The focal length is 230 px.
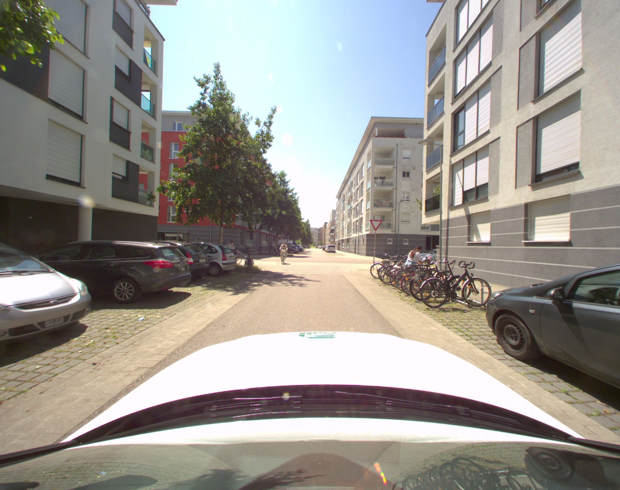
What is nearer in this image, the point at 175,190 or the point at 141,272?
the point at 141,272

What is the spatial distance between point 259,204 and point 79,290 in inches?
430

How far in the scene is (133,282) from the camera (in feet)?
18.6

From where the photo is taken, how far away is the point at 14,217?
32.3ft

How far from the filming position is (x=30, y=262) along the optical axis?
13.4 feet

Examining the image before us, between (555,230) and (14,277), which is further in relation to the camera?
(555,230)

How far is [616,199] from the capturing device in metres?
5.61

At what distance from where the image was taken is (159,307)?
17.9 ft

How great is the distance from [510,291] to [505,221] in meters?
7.41

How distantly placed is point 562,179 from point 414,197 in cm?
2502

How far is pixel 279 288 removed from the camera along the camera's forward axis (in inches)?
318

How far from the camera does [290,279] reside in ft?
34.3

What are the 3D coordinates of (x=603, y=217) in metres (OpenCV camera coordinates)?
(7.28, -0.64, 5.84)

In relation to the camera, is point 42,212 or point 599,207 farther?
point 42,212

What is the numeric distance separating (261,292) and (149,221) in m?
12.4

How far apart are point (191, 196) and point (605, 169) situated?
609 inches

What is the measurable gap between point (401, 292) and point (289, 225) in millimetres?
27675

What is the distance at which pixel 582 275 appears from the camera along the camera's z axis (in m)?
2.50

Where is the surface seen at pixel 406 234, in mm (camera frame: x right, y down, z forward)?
(12104, -1143, 30296)

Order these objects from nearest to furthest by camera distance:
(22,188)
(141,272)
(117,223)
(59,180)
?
(141,272), (22,188), (59,180), (117,223)

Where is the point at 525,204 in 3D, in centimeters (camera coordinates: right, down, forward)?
(736, -133, 807)

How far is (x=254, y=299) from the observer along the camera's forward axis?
6366mm

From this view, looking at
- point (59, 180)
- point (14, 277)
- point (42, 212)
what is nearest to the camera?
point (14, 277)
